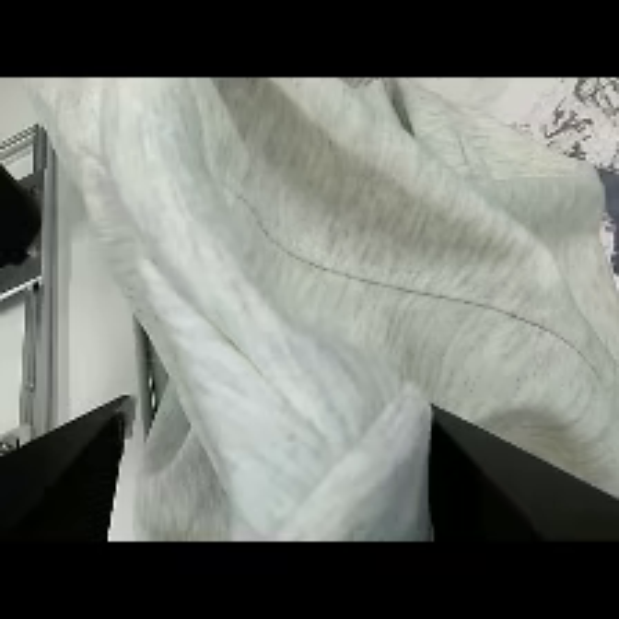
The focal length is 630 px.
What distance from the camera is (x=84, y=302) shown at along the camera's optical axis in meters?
0.613

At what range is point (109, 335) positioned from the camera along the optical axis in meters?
0.572

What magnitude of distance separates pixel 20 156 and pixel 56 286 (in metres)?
0.296

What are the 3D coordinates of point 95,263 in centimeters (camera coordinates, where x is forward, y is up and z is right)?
(64.0, 8.0, -17.5)

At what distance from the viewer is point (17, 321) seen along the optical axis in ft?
2.105

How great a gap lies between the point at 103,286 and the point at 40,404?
0.130 metres

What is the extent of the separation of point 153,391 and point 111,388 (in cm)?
4.4

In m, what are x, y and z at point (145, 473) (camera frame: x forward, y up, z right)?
(0.453, -0.094, -0.088)

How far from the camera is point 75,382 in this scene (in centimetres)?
55.6

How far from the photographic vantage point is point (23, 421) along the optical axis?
552 millimetres

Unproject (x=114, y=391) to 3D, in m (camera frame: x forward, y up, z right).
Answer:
(0.531, -0.040, -0.129)

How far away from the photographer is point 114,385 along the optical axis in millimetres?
534

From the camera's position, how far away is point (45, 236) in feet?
2.268

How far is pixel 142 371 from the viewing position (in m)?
0.530

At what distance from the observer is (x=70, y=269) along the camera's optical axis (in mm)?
653
